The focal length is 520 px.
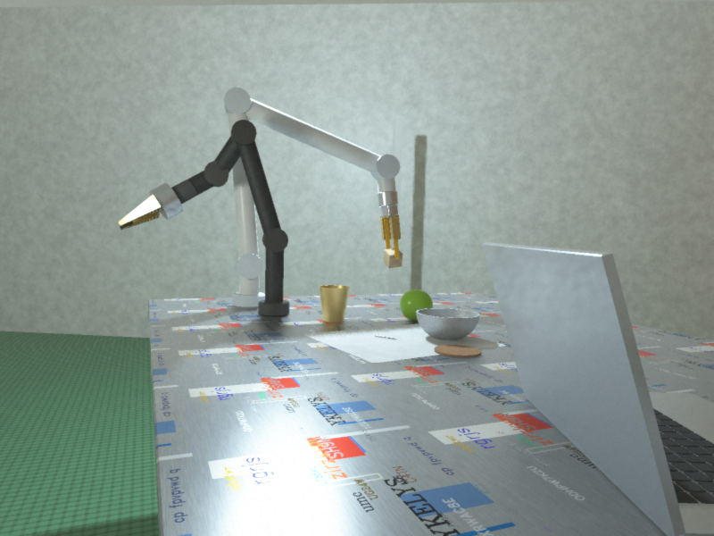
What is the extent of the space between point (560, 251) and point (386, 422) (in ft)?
0.953

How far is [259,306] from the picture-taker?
133.3 cm

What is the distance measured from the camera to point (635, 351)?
367mm

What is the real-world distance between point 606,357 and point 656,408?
1.041ft

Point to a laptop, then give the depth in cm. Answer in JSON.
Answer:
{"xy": [604, 382], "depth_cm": 42.3}

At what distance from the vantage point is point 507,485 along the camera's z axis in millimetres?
462

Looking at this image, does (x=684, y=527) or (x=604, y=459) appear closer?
(x=684, y=527)

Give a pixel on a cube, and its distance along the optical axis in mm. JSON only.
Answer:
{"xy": [391, 258], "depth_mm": 1555}

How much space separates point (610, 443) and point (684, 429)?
19.1cm

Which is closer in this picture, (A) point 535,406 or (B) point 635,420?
(B) point 635,420

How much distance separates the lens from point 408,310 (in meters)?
1.296

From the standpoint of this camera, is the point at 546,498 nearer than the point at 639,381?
No

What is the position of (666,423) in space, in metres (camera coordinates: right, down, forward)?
(0.350, 0.176, 0.592)

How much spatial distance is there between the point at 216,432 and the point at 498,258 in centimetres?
38.4

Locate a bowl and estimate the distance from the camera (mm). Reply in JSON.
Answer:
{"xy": [445, 324], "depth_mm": 1047}

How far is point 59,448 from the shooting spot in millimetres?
2025

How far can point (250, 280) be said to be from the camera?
57.75 inches

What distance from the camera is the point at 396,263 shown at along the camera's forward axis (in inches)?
61.79

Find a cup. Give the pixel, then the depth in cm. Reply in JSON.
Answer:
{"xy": [334, 302], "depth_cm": 125.7}

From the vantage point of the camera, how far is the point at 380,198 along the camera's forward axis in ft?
5.065

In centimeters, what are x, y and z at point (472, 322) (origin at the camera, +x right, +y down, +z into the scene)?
(23.4, 11.1, 106.1)
